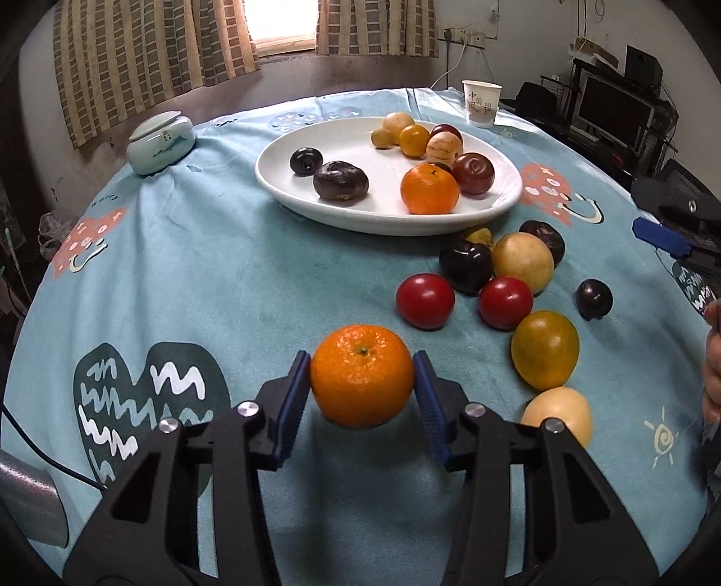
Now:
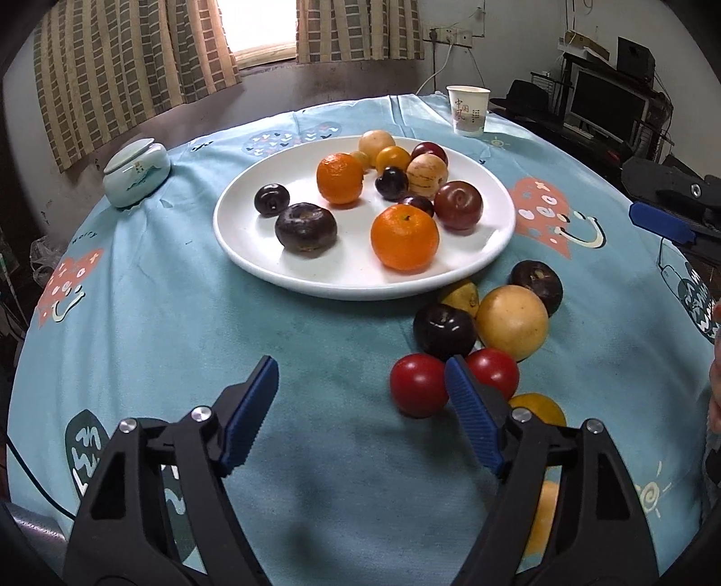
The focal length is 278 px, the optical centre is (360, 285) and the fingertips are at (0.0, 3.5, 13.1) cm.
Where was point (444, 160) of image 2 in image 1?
[460, 139]
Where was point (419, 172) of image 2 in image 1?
[438, 146]
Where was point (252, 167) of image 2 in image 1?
[286, 135]
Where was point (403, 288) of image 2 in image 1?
[433, 220]
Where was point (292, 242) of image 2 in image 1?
[331, 190]
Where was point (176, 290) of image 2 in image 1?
[211, 235]
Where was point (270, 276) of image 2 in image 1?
[312, 214]
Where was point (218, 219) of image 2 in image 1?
[259, 170]
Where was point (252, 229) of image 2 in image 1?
[288, 184]
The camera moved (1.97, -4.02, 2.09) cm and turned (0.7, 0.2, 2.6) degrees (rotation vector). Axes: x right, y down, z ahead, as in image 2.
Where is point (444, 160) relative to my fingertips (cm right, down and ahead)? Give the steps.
In image 1: (460, 139)
Lens distortion: too large to triangulate
Depth by eye ≈ 25.8 cm
Right of the camera ≈ 8.8 cm
Down from the camera ≈ -13.0 cm
Offset = (right, down, depth) - fingertips = (8.8, -13.0, 25.8) - (0.0, 3.5, 13.1) = (8.8, -16.5, 12.7) cm
Between the fingers? no
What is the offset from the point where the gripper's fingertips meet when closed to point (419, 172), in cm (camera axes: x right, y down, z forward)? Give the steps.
In image 1: (438, 146)
Lens distortion: too large to triangulate
Depth by eye ≈ 22.7 cm
Right of the camera ≈ 5.2 cm
Down from the camera ≈ -10.0 cm
Offset = (right, down, depth) - fingertips = (5.2, -10.0, 22.7) - (0.0, 3.5, 13.1) = (5.2, -13.5, 9.6) cm
Between the fingers? no
